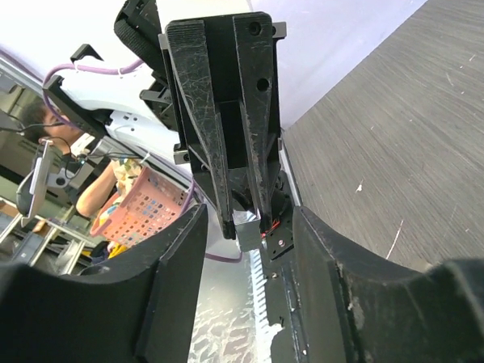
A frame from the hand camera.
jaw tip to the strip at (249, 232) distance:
1.4 cm
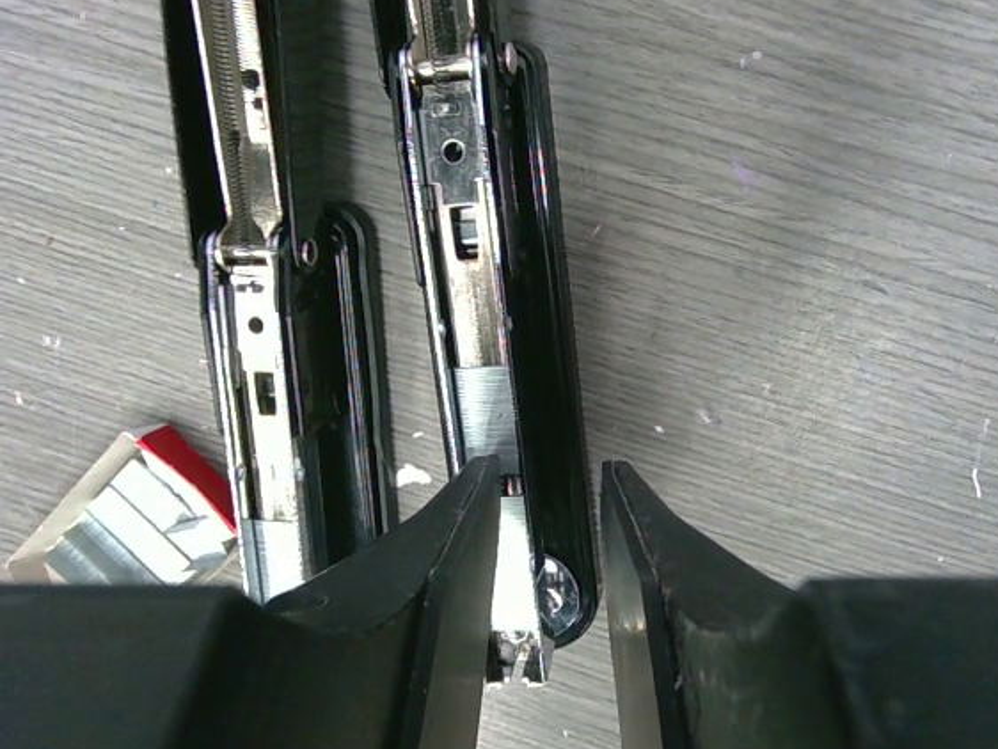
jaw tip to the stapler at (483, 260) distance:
4.7 cm
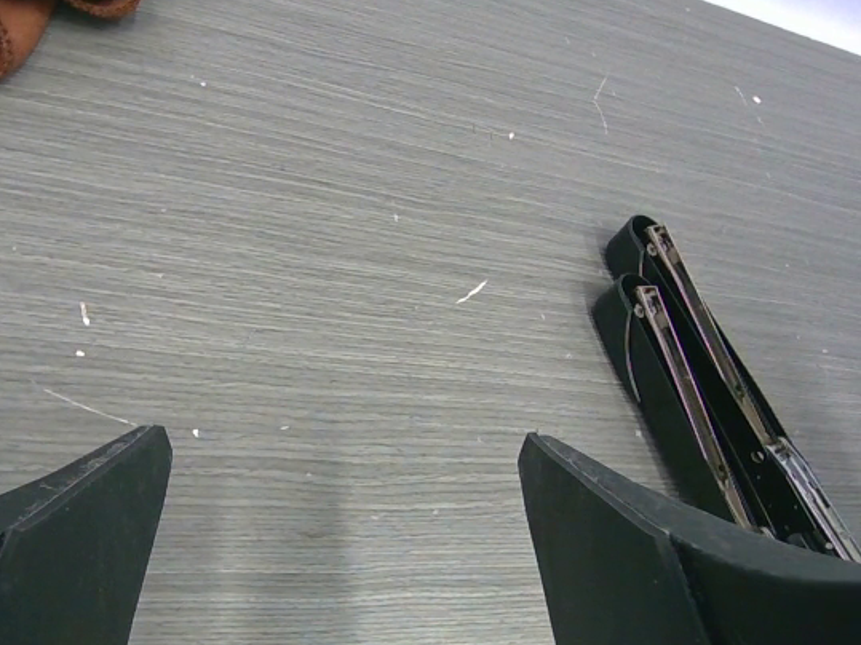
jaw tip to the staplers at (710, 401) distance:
25.8 cm
